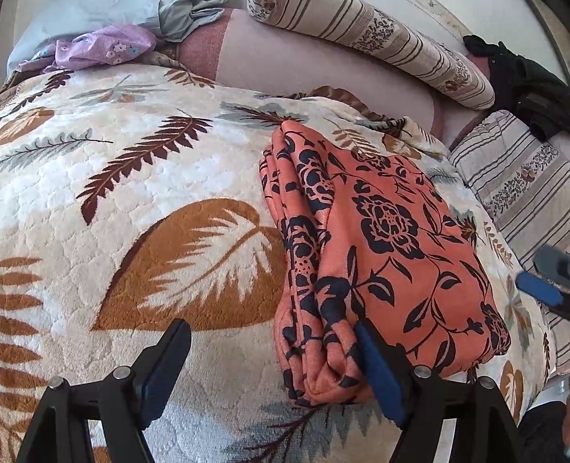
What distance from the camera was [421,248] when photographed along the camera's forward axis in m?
0.19

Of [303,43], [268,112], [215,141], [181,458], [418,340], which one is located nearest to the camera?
[181,458]

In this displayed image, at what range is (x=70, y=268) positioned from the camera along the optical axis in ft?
0.39

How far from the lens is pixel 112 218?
159mm

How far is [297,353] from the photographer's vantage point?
0.404ft

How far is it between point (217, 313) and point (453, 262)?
0.659ft

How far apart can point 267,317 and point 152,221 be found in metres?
0.11

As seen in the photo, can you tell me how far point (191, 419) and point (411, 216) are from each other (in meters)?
0.23

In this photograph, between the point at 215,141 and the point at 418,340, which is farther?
the point at 215,141

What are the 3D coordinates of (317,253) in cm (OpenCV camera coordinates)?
(1.9, 1.3, 14.8)

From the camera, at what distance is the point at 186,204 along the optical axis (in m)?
0.19

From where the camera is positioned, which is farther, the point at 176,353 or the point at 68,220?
the point at 68,220

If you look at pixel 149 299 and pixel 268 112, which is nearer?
pixel 149 299

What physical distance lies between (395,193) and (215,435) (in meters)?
0.25

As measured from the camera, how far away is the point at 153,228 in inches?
6.59

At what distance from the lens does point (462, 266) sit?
0.19 meters

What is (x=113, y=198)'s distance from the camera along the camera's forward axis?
6.78 inches

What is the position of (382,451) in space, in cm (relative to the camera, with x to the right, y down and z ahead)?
(6.5, 13.4, 10.1)

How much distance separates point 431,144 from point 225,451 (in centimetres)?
78.5

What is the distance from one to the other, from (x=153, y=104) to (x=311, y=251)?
0.33m

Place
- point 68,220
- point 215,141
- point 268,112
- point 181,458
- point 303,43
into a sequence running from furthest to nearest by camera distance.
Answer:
point 303,43 > point 268,112 > point 215,141 > point 68,220 > point 181,458

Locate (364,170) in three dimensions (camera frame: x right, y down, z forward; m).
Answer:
(0.082, -0.063, 0.244)

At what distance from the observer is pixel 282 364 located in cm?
12.6
